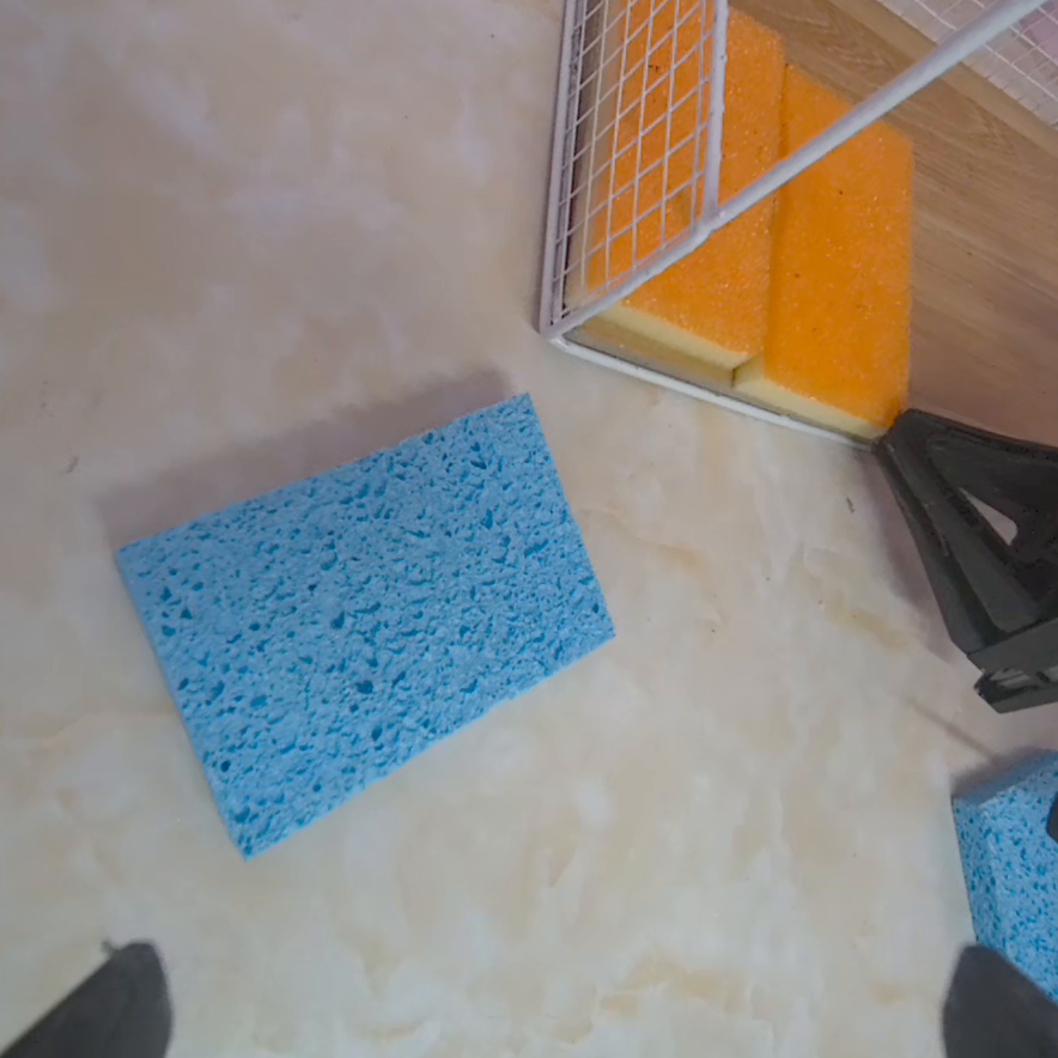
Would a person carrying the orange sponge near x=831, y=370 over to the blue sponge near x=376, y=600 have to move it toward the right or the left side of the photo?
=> left
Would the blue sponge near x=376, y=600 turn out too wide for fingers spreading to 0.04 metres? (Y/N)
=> Y
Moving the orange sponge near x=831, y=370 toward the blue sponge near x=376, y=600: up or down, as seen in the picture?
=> down
